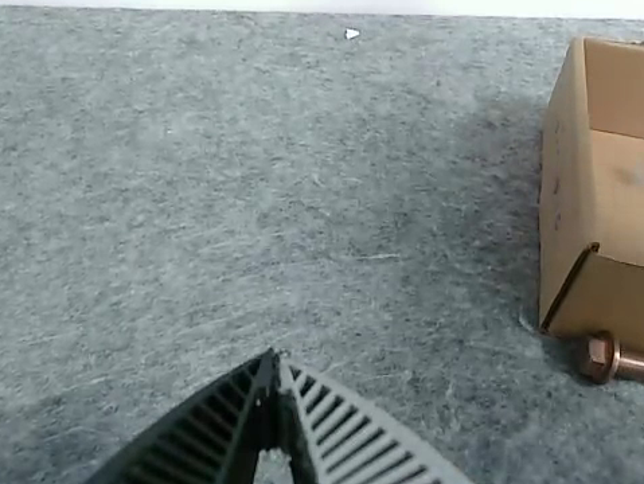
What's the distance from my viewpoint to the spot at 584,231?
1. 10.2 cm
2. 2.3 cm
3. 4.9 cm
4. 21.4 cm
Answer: 4
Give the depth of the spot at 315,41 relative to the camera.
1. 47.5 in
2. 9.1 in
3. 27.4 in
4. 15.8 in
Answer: 4
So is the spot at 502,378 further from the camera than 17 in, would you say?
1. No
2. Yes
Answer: 1
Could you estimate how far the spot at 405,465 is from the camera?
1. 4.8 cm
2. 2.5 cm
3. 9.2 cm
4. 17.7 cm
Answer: 3
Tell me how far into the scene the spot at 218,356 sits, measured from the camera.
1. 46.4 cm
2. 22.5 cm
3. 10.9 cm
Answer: 2
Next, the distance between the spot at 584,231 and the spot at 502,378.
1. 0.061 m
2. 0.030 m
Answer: 1
